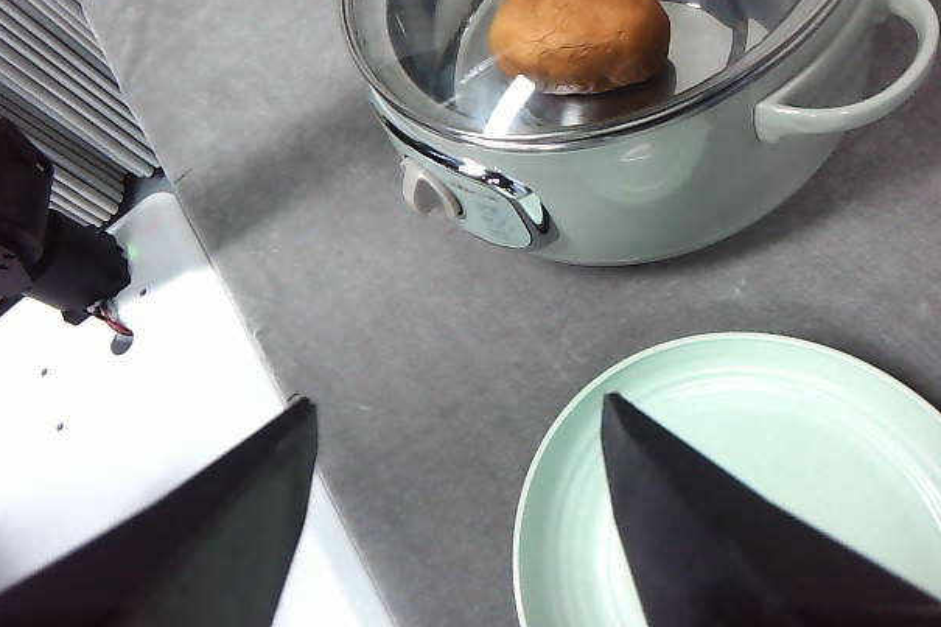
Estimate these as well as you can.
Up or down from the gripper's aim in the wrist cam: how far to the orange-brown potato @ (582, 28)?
Up: 0.049 meters

